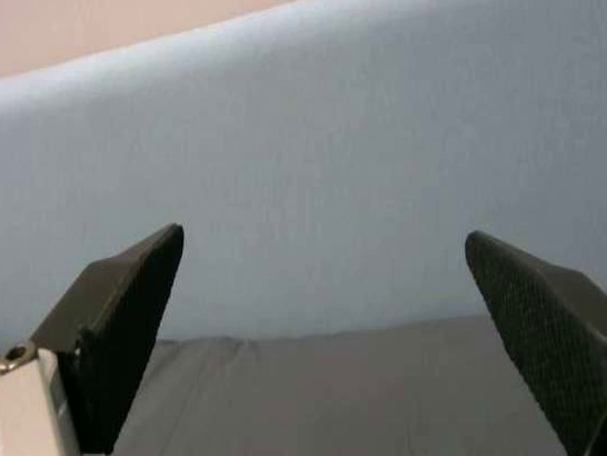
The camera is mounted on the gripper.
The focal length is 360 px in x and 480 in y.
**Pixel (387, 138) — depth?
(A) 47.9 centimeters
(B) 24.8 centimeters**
(A)

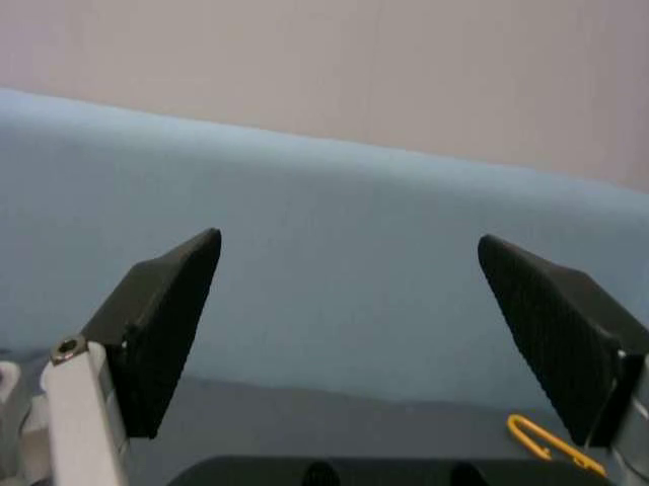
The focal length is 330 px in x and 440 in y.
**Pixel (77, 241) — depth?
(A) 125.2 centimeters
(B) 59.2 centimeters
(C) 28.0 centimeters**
(B)

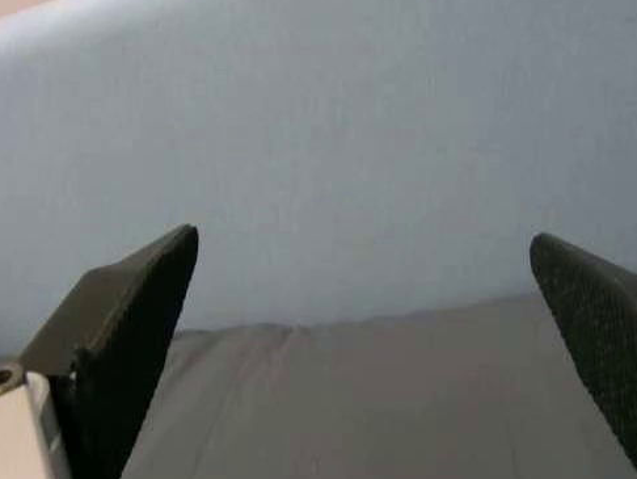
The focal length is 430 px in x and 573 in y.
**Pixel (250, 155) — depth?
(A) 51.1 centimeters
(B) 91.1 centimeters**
(A)

